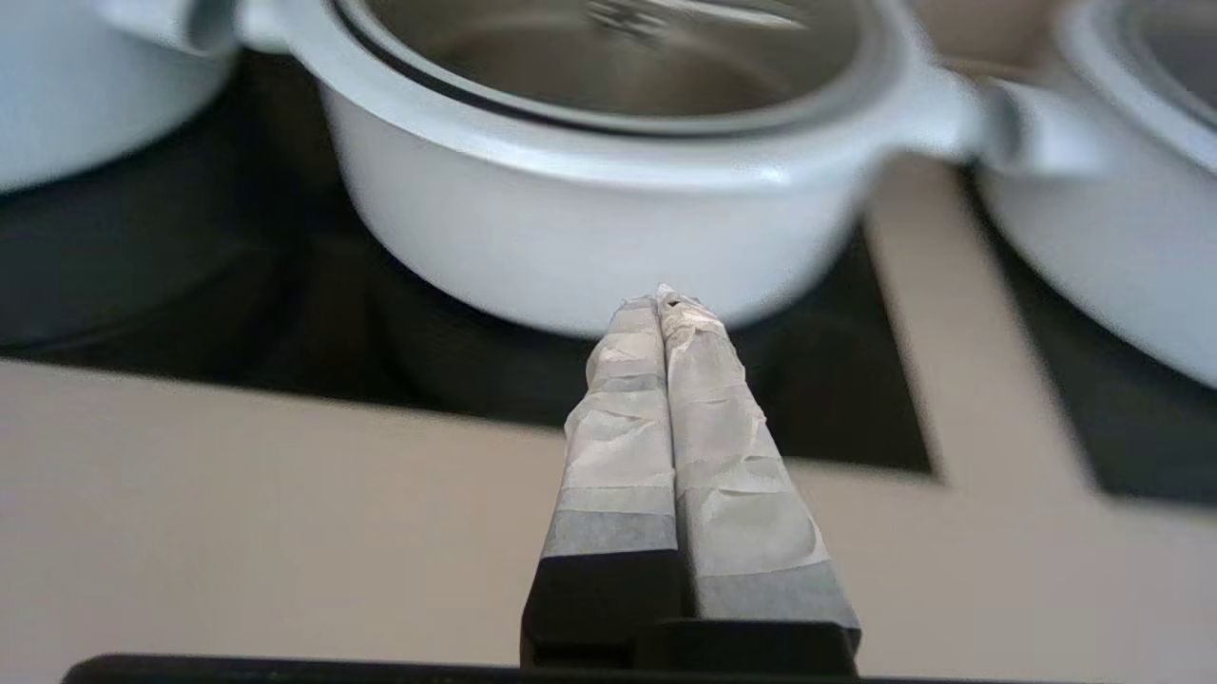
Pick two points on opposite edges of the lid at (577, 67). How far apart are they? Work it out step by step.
True size ≈ 22.5 cm
Edges: (392, 67), (861, 67)
Size in the image = 861 − 392 = 469 px
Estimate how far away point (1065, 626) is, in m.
0.255
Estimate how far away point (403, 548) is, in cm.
25.1
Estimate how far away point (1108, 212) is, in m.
0.336
